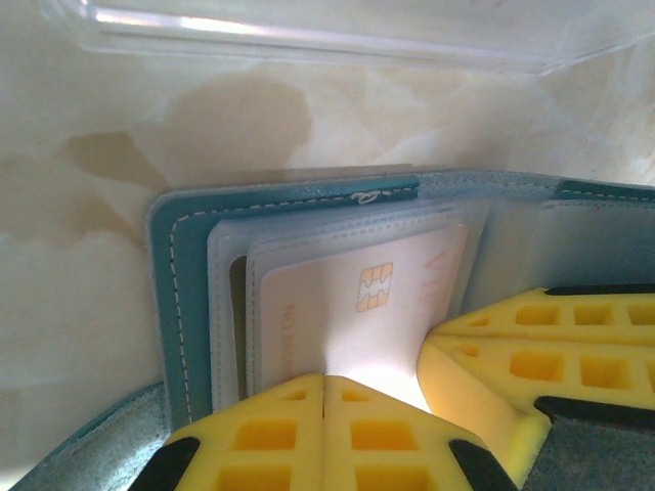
Input: Estimate the depth separation of point (123, 370) relative to point (80, 36). (in cm)
Output: 2.5 cm
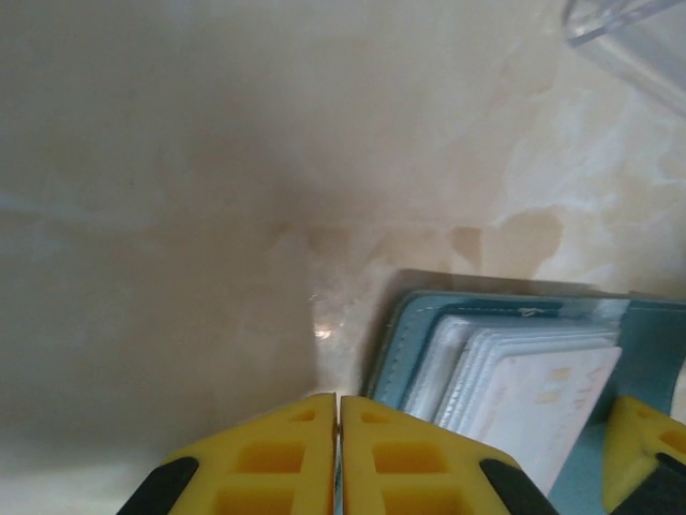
Input: Estimate the depth separation of point (549, 368) relative to point (209, 305). (in cm)
Output: 2.5 cm
